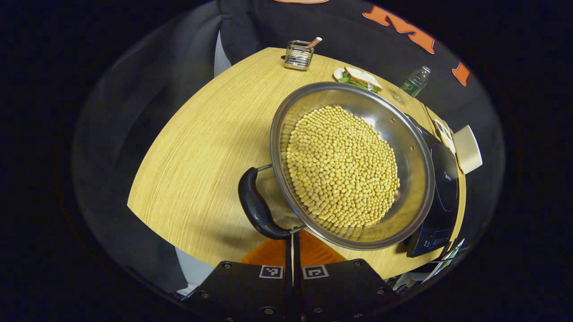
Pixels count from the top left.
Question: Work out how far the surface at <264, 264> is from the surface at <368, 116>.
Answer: 11.3 inches.

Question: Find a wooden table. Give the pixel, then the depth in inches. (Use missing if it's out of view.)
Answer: <201, 161>, 7.3 inches

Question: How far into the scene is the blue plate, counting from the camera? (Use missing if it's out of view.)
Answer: missing

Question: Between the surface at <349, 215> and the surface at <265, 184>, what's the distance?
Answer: 4.7 inches.

